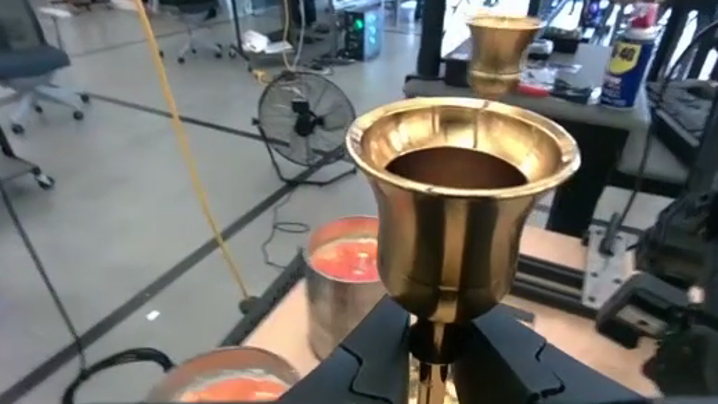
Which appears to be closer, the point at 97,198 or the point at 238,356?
the point at 238,356

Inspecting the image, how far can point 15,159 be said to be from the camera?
99.96 inches

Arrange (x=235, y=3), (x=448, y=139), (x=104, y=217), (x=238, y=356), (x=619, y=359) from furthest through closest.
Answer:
(x=235, y=3)
(x=104, y=217)
(x=619, y=359)
(x=238, y=356)
(x=448, y=139)

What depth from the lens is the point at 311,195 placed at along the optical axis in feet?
8.237

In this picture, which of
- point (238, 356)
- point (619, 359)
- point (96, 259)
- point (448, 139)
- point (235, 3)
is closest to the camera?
point (448, 139)

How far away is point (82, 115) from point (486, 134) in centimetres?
390.5

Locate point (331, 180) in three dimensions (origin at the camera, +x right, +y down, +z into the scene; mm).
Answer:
(-158, -123, 2665)

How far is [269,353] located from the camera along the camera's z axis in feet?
0.749

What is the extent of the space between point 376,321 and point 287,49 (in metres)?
4.645

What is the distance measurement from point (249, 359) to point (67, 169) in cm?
299.7

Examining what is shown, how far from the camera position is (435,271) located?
2.89 inches

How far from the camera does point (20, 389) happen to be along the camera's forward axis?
1.440 meters

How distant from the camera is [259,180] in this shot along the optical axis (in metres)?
2.658

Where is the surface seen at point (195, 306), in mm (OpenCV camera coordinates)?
(-636, 410, 1763)

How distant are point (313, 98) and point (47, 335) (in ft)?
5.394

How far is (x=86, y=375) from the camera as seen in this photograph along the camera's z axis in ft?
4.612

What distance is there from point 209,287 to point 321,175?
1071mm

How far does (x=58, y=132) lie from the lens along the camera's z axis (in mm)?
3168

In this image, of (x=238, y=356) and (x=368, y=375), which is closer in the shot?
(x=368, y=375)

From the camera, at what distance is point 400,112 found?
9.0cm

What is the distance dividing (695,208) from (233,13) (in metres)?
4.974

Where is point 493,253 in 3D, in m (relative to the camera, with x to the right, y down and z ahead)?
(0.022, 0.008, 0.071)

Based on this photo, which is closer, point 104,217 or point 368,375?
point 368,375
